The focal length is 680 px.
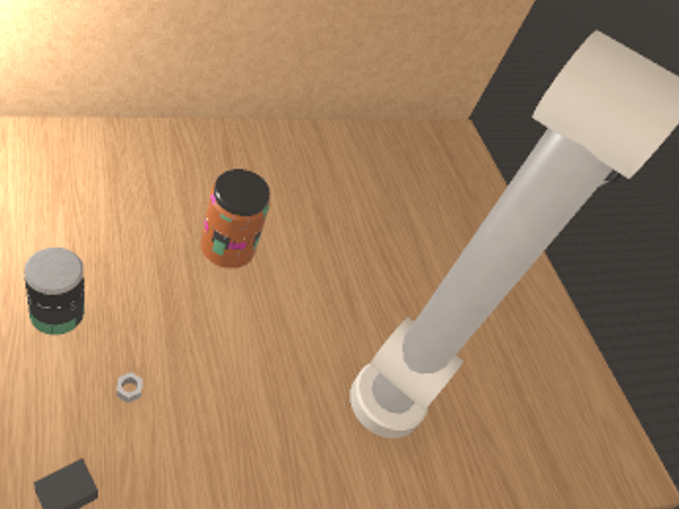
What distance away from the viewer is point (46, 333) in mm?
892

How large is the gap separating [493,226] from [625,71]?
19.1cm

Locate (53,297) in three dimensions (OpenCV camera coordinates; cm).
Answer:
(-36.2, 5.5, 82.6)

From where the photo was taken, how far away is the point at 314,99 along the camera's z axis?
1.32 metres

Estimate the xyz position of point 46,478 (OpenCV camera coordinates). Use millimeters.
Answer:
(-341, 259, 763)

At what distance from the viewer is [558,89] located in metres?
0.53

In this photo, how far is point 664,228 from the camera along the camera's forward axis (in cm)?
240.7

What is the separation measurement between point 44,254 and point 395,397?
1.631 ft

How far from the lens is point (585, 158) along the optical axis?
1.846 ft

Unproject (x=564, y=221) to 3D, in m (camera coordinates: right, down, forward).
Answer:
(0.196, -0.031, 0.627)

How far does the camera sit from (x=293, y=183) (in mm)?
1203

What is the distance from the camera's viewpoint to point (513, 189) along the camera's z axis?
2.071 ft

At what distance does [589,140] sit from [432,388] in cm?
40.7

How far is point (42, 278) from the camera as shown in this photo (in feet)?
2.70

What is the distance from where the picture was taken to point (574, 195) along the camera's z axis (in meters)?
0.60
